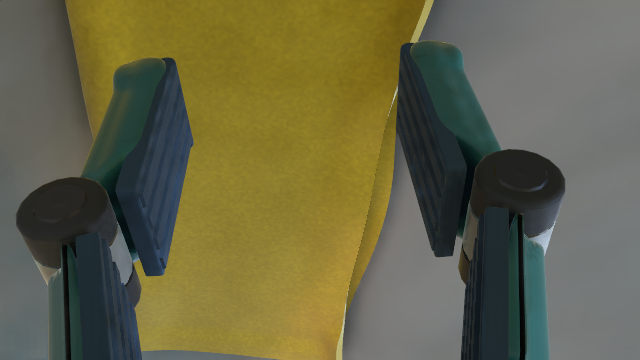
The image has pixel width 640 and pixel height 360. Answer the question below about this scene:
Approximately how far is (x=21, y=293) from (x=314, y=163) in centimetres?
20.7

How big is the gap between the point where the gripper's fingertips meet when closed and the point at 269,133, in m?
0.105

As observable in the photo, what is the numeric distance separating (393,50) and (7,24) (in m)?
0.145

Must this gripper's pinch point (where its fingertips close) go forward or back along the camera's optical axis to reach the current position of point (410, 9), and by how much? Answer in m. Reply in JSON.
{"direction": "forward", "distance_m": 0.058}

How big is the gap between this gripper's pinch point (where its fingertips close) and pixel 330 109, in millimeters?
94

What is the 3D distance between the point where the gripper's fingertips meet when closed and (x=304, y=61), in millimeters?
86

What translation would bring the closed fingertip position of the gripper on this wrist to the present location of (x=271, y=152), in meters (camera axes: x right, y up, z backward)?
(-0.013, -0.001, -0.110)

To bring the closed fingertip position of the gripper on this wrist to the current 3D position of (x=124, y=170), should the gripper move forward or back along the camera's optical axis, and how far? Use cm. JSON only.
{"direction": "back", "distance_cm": 2.8}

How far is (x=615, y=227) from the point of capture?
266 mm

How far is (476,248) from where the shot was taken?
9.7 centimetres

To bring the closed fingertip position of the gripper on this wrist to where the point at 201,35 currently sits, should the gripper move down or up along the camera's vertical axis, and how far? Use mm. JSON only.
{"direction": "up", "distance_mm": 39}

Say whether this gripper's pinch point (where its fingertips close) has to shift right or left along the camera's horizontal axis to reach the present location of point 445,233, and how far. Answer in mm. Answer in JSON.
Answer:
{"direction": "right", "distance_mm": 30}

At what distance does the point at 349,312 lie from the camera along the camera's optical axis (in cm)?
32.7

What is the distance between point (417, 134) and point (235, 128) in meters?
0.126

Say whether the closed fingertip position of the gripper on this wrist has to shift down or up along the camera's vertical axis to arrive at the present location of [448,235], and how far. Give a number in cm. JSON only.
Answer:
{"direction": "down", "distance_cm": 2.2}

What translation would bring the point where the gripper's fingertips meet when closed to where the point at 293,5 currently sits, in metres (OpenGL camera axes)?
(-0.003, 0.046, -0.066)

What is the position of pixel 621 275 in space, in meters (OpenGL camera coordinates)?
(0.141, -0.045, -0.286)

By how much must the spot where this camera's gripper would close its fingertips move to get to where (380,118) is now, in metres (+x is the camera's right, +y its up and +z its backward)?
(0.028, 0.011, -0.088)

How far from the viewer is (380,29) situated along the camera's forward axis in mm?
203

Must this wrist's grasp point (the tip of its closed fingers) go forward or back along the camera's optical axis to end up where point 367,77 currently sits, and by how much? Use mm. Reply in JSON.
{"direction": "forward", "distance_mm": 79}
